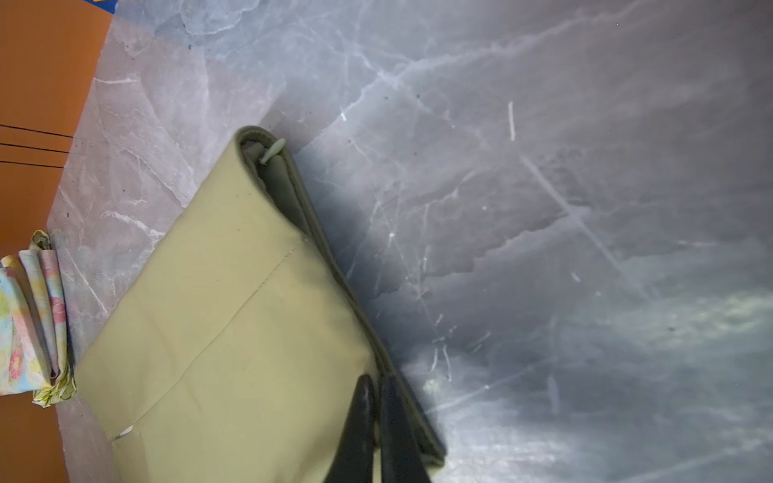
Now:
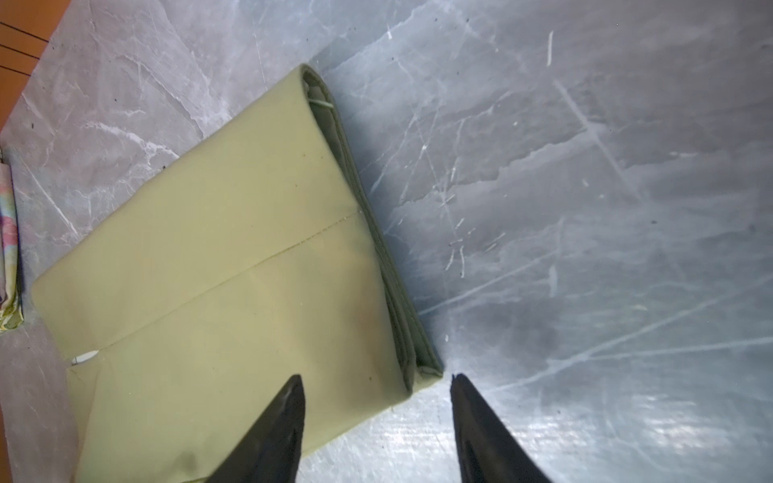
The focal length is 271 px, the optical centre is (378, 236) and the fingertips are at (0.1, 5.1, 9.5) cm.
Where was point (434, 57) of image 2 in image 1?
[389, 137]
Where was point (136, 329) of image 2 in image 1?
[157, 399]
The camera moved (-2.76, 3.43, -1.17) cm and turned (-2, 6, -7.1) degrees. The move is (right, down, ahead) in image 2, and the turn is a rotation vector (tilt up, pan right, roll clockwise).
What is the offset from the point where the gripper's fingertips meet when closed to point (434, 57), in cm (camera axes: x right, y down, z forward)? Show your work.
Match in image 1: (389, 137)
Lens distortion: small, but non-square pixels can throw off triangulation
Depth ≈ 12.4 cm
Right of the camera ≈ 2.6 cm
Down from the camera ≈ -7.6 cm
Offset = (right, down, depth) − fingertips = (2.6, -7.6, 12.4) − (0.1, 5.1, 9.5) = (2.5, -12.7, 2.9) cm
Between the fingers? no
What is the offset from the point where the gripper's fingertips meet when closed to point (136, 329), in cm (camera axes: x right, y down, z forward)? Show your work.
Match in image 1: (157, 399)
Lens distortion: small, but non-square pixels can throw off triangulation
Depth ≈ 20.6 cm
Right of the camera ≈ -18.4 cm
Down from the camera ≈ 6.7 cm
Offset = (right, down, depth) − fingertips = (-18.4, 6.7, 20.6) − (0.1, 5.1, 9.5) = (-18.5, 1.6, 11.1) cm
Between the fingers? no
